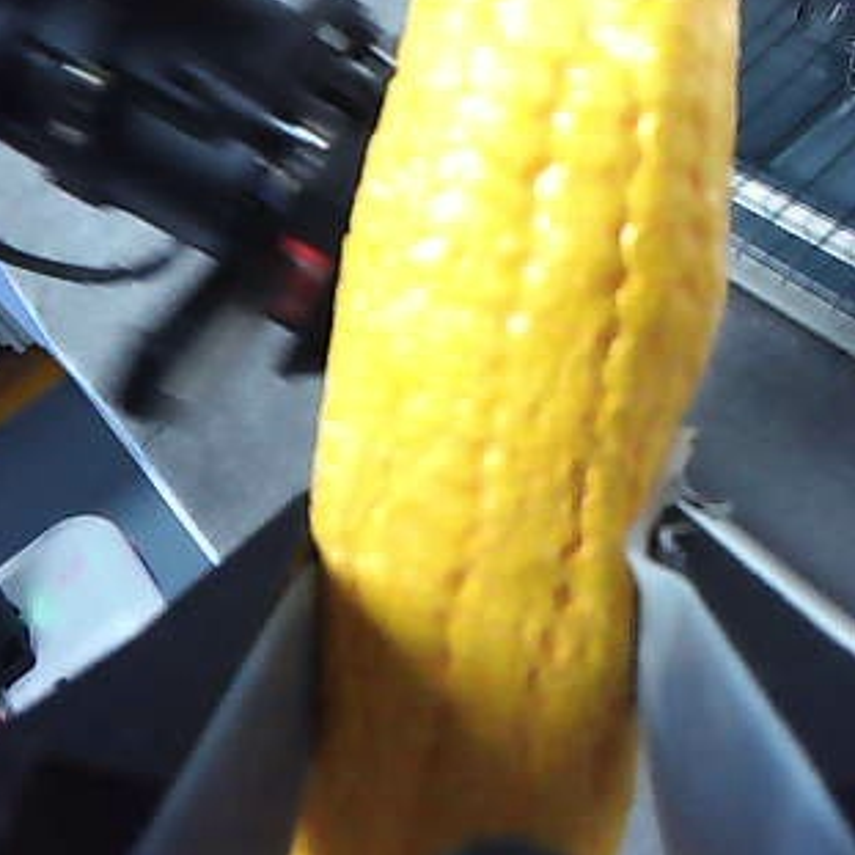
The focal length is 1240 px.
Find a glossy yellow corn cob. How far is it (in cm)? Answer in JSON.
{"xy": [531, 281], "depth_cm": 10.5}
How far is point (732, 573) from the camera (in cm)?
11.1
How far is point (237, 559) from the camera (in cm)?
11.0
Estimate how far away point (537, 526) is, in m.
0.11
